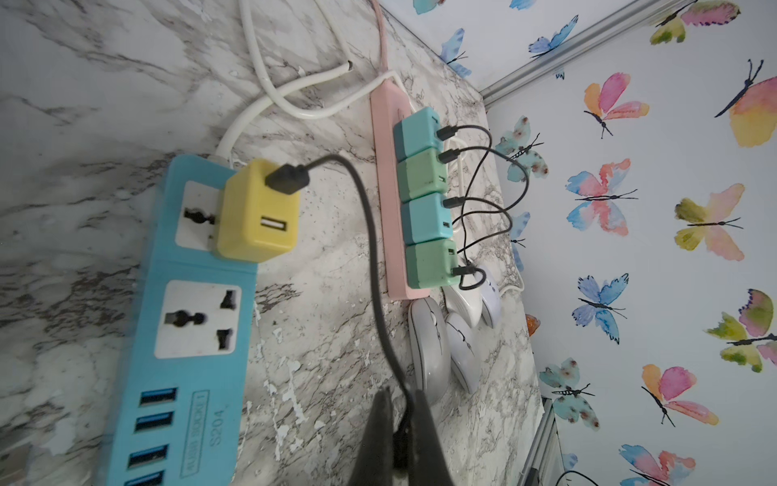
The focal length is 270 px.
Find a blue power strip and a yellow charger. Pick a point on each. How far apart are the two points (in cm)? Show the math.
Blue power strip: pixel (185, 329), depth ≈ 13.2 cm
Yellow charger: pixel (255, 215), depth ≈ 12.1 cm
Gap in the image plane ≈ 6.4 cm
Depth gap = 13.2 - 12.1 = 1.1 cm
Total distance = √(gap in the image plane² + depth gap²) = √(6.4² + 1.1²) = 6.5 cm
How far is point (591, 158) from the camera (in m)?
0.59
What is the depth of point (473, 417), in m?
0.39
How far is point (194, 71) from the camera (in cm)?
18.0
